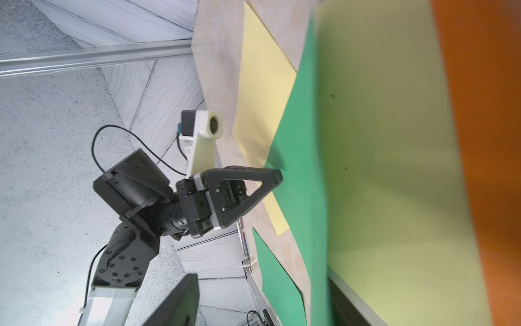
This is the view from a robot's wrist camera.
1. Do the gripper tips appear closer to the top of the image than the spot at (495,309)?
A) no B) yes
B
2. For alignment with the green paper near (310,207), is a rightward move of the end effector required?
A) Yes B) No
A
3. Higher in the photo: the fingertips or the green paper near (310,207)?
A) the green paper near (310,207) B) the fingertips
A
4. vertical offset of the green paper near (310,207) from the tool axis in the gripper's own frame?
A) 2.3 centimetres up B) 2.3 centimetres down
B
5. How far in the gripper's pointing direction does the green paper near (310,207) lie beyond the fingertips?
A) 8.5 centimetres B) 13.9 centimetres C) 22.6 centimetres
A
